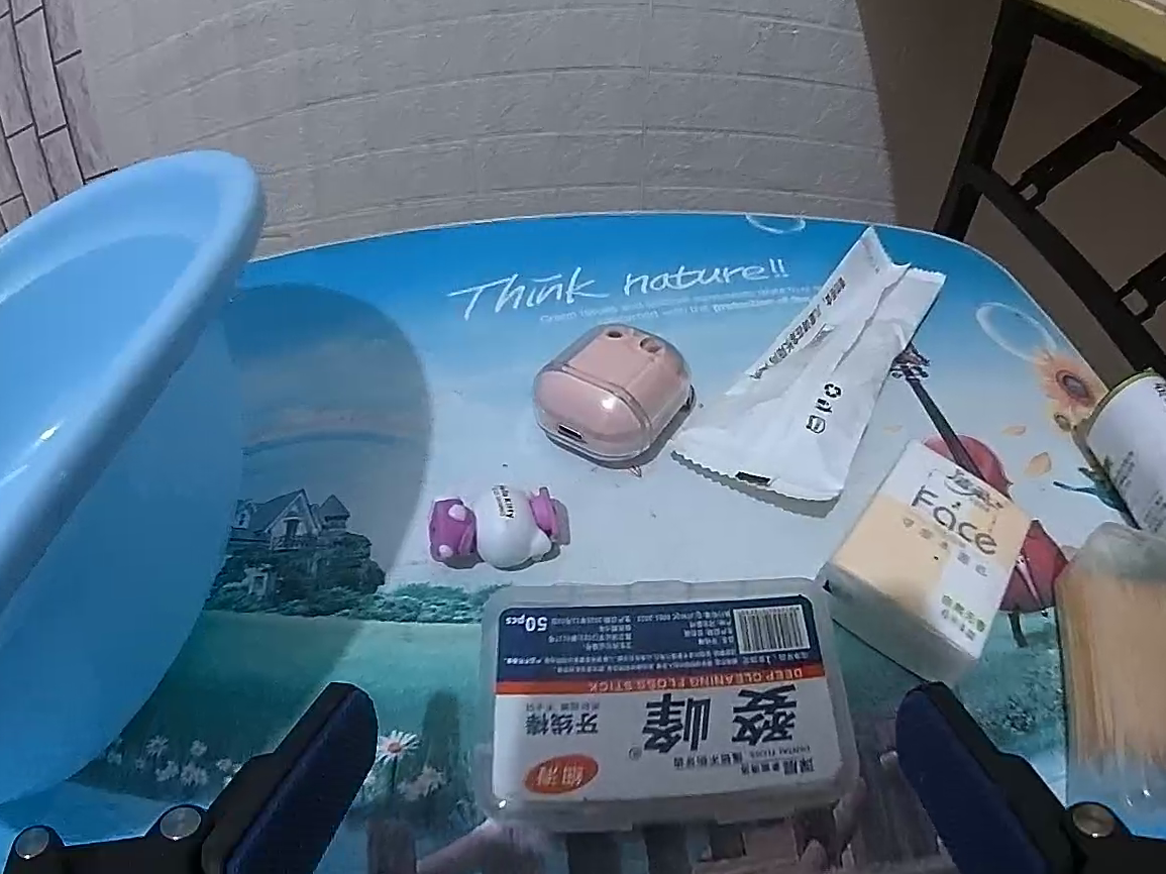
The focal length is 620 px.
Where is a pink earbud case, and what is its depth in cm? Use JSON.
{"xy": [612, 410], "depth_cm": 17.6}
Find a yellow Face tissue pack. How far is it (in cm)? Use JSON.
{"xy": [935, 552], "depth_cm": 15.0}
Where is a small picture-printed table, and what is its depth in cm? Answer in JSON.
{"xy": [333, 651], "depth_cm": 15.0}
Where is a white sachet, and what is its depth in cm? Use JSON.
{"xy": [825, 389], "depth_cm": 19.6}
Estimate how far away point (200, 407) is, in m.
0.126
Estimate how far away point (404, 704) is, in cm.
14.3
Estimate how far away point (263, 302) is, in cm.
25.4
